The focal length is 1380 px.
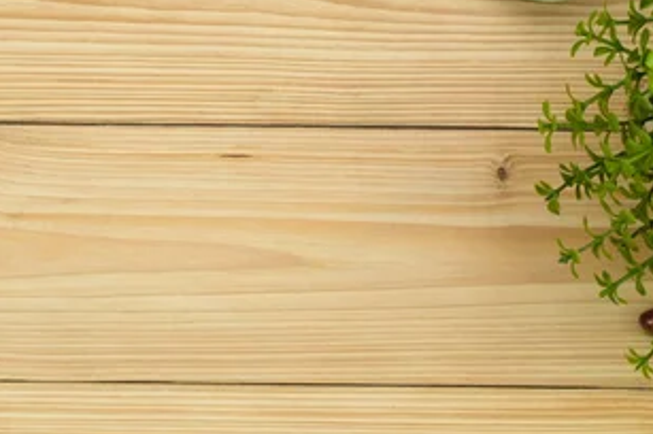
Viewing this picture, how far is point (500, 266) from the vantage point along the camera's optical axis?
2.43 ft

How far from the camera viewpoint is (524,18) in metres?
0.74

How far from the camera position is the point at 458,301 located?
0.74 m

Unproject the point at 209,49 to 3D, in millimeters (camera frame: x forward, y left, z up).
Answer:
(735, 62, 89)

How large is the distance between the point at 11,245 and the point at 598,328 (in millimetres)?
316

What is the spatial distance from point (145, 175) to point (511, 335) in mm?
213

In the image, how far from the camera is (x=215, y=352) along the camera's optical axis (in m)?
0.73

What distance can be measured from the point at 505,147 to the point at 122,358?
23 cm

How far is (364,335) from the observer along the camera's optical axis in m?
0.74

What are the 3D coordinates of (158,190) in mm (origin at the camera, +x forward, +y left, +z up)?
(734, 89, 14)

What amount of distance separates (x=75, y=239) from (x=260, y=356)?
0.12m

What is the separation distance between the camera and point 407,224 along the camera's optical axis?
74 centimetres

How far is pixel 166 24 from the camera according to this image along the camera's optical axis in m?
0.74

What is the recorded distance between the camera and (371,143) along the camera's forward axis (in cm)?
74

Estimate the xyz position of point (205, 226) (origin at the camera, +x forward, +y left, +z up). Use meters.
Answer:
(0.74, 0.06, -0.01)

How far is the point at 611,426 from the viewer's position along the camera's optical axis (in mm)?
745

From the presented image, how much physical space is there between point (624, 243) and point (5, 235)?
321mm

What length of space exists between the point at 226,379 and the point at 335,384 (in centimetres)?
6
